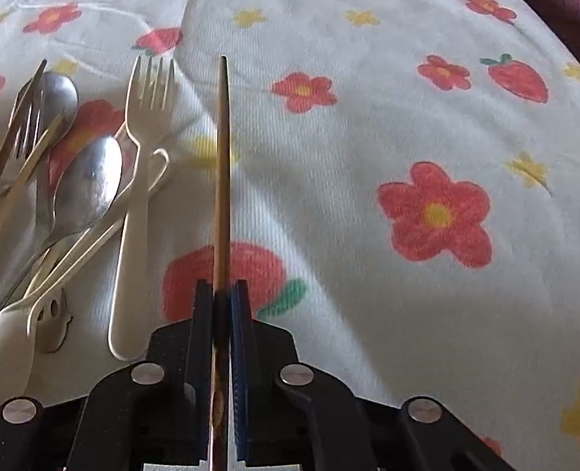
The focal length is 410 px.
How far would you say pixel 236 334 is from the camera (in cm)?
9.7

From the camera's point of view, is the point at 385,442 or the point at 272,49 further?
the point at 272,49

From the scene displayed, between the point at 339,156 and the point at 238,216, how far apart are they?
0.06 metres

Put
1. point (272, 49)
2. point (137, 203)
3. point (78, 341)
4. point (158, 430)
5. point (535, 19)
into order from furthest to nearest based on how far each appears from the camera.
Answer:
1. point (535, 19)
2. point (272, 49)
3. point (137, 203)
4. point (78, 341)
5. point (158, 430)

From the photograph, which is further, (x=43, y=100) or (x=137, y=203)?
(x=43, y=100)

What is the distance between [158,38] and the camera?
24.3 centimetres

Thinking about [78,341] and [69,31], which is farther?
[69,31]

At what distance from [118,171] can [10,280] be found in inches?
2.74

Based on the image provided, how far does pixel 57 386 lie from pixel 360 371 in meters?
0.11

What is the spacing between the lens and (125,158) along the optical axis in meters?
0.18

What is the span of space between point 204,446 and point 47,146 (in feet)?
0.59

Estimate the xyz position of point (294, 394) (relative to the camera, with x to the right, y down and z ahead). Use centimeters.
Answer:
(0.2, 3.2, 7.8)

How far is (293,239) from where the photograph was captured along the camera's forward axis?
16.5 cm

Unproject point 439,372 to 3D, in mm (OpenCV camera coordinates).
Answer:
(55, 50, 137)

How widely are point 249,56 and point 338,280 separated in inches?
5.98

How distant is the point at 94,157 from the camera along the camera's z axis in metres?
0.15

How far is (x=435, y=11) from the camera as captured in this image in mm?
276

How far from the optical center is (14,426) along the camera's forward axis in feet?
0.19

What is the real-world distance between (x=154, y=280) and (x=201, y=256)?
21 mm

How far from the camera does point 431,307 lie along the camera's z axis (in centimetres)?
15.0

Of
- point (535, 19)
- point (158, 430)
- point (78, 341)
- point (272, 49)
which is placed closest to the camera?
point (158, 430)

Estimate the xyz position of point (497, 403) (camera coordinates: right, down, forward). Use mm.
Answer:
(79, 63, 130)

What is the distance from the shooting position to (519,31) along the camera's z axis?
27.0 cm
